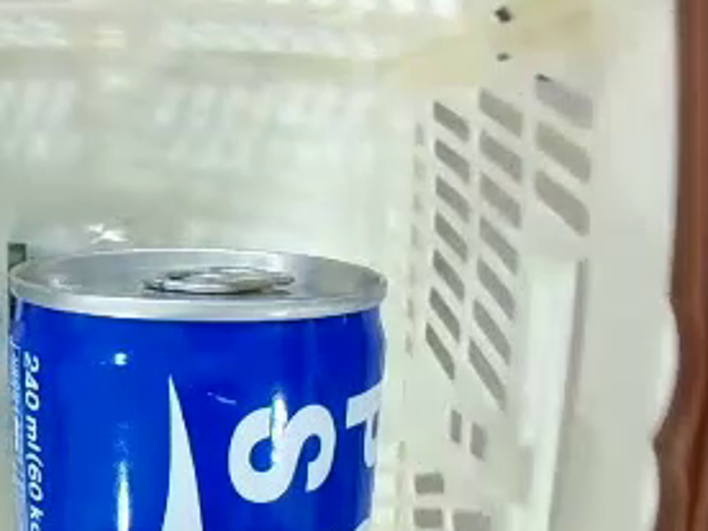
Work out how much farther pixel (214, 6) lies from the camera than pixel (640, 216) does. about 7.5 cm
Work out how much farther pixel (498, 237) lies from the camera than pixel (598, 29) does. about 6.3 cm
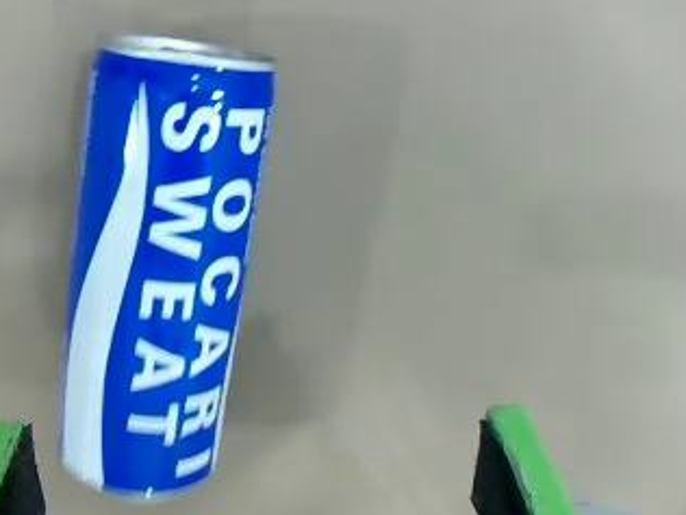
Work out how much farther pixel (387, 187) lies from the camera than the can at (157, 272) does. about 4.8 cm
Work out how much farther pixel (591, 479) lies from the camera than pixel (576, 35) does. about 5.3 cm
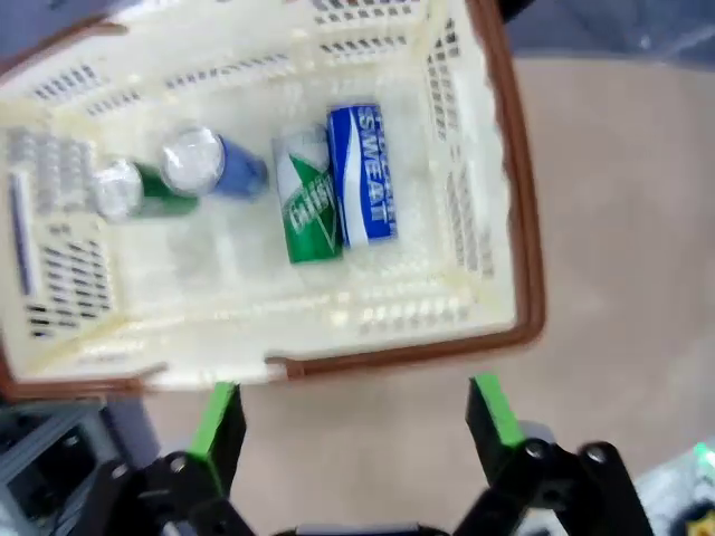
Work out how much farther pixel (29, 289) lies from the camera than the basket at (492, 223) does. about 3.5 cm
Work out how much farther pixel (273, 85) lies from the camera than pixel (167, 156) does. about 11.0 cm
